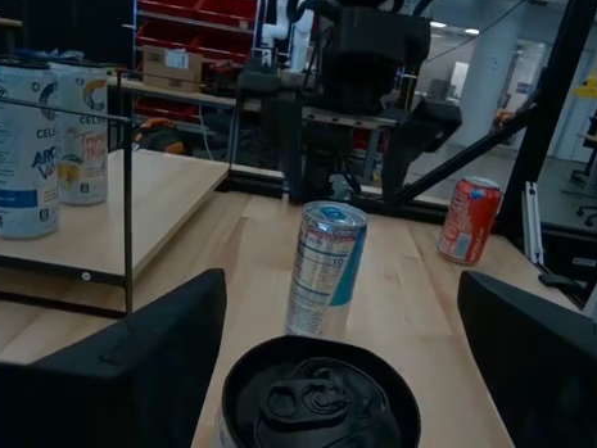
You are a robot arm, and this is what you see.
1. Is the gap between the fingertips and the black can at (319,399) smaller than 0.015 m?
no
